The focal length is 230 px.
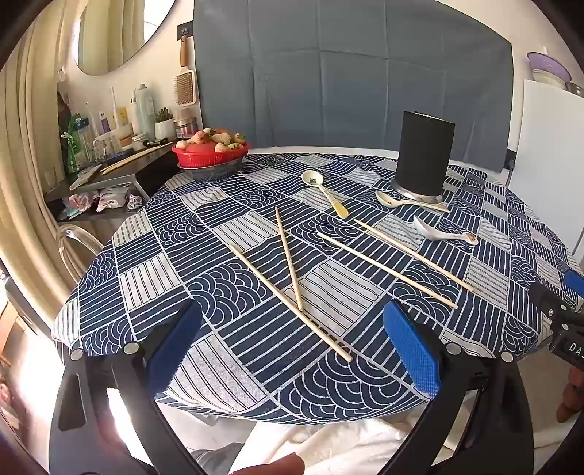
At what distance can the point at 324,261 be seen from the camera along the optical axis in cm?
24.7

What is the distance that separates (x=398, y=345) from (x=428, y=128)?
368 millimetres

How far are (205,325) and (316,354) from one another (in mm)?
99

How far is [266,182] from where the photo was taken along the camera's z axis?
1.412 feet

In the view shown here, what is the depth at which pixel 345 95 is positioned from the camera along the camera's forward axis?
546 millimetres

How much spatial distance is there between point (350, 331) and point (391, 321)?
0.08 metres

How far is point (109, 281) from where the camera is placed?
21.5cm

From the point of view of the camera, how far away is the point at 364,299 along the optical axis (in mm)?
202

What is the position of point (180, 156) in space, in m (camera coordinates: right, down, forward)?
(-0.229, -0.167, 0.404)

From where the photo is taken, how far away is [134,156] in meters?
0.50

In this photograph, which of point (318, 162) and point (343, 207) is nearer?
point (343, 207)

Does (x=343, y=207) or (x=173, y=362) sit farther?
(x=343, y=207)

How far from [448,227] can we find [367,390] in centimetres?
28.8

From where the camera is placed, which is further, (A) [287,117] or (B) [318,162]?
(A) [287,117]

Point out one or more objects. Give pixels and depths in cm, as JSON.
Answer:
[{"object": "crossed chopsticks", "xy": [291, 266], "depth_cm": 23.4}, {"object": "black holder", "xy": [425, 155], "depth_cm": 32.8}]

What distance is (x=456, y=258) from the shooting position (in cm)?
24.1

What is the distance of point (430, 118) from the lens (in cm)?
28.7

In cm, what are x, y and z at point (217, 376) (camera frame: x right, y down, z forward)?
(-5.6, 10.6, 14.2)
